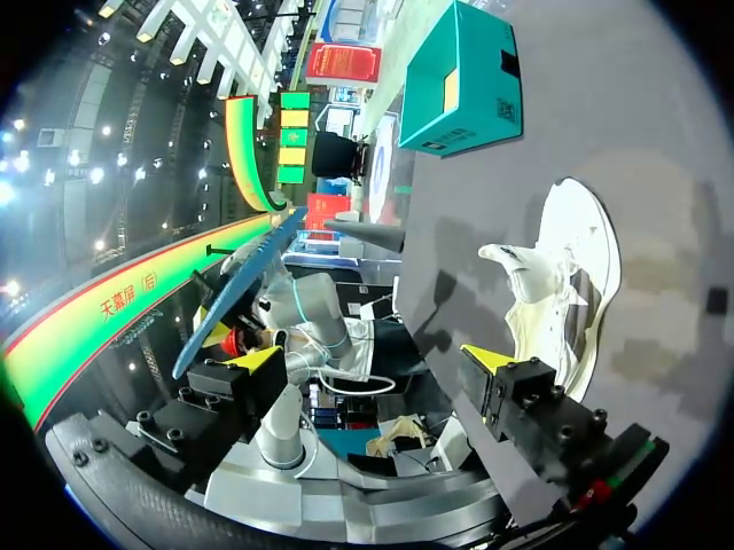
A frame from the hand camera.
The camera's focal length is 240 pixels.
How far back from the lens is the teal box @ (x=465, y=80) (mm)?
289 mm
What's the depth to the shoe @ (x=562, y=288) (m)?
0.181 m
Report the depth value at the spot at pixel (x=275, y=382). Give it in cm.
9.5 cm
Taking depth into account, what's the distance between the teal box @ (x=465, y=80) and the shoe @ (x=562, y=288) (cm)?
33.8 cm
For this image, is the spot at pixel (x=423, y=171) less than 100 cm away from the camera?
yep
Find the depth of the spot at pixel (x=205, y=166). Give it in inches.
213.1 in
